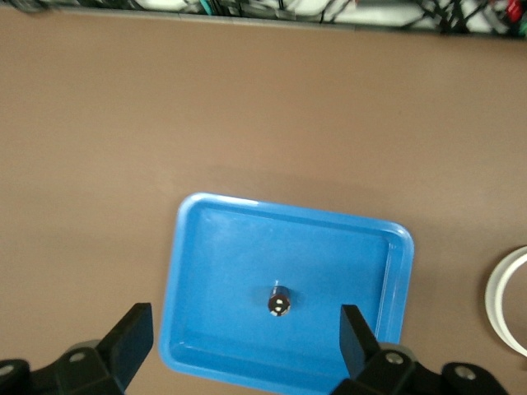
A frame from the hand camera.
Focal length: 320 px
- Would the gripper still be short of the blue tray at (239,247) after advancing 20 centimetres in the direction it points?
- Yes.
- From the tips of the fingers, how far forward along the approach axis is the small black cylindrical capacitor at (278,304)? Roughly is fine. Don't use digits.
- Twenty-five centimetres.
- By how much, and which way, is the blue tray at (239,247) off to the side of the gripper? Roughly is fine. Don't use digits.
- Three centimetres to the left.
